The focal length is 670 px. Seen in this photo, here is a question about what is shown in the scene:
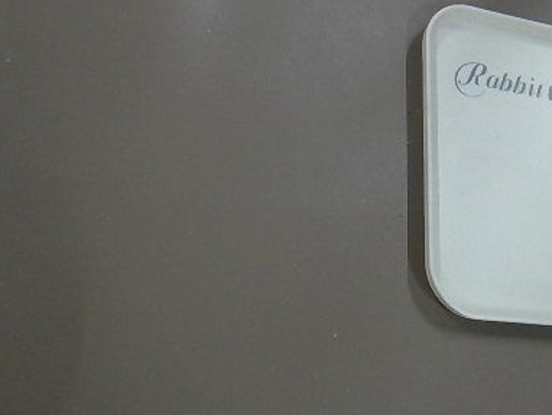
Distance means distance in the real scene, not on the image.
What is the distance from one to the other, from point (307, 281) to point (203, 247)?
0.216 ft

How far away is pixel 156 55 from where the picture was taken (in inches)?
16.14

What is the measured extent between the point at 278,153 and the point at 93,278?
0.443ft

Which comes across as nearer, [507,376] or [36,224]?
[36,224]

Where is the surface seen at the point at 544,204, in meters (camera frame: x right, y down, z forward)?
(0.186, -0.002, 0.470)

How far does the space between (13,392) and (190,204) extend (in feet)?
0.45

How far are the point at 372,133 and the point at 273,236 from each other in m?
0.10

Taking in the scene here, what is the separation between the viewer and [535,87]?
494mm

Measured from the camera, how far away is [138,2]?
0.41 m

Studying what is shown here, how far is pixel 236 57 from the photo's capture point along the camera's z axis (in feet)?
1.40

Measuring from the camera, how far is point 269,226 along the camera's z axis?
0.40m

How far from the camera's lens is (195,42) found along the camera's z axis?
0.42 metres

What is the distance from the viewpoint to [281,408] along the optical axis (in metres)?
0.38

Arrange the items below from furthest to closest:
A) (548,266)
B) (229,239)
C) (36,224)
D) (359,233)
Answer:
(548,266)
(359,233)
(229,239)
(36,224)

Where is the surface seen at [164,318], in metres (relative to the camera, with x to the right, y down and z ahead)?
(-0.062, 0.062, 0.369)

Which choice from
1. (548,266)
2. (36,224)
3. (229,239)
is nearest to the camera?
(36,224)

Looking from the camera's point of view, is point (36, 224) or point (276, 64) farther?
point (276, 64)

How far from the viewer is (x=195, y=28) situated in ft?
1.39

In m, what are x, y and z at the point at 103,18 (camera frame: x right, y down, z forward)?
(-0.103, -0.112, 0.405)

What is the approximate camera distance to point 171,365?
364 millimetres

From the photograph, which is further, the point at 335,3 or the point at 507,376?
the point at 335,3

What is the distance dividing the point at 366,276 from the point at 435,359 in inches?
2.64

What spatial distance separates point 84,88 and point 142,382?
0.17m
